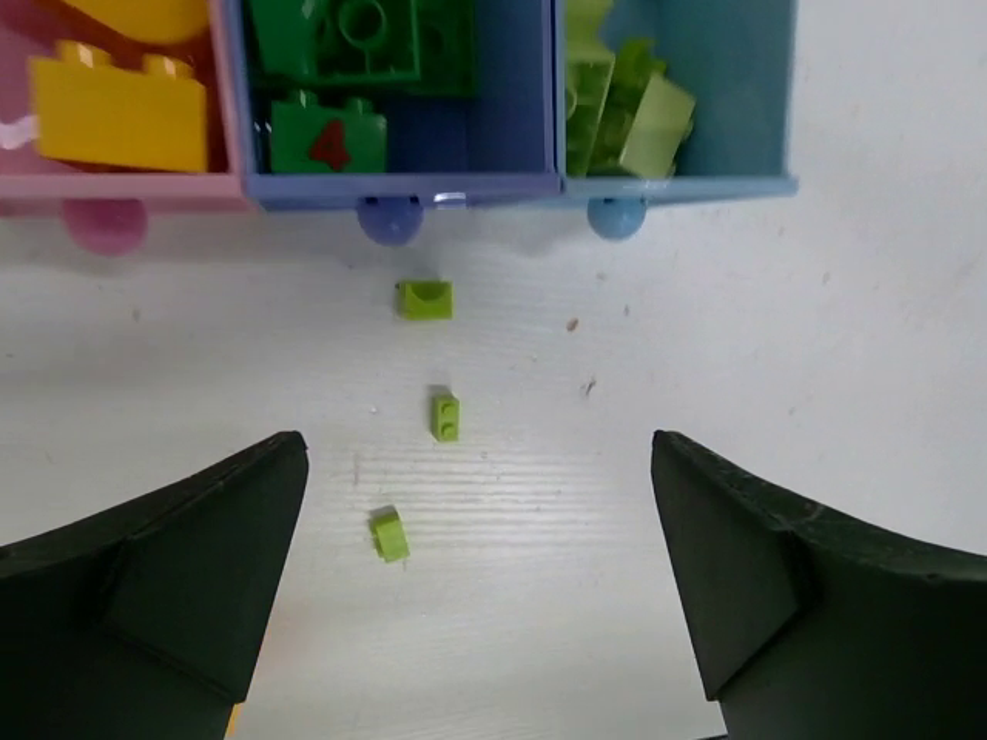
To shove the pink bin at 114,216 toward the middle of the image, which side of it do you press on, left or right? left
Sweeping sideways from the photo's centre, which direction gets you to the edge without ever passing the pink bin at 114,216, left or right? right
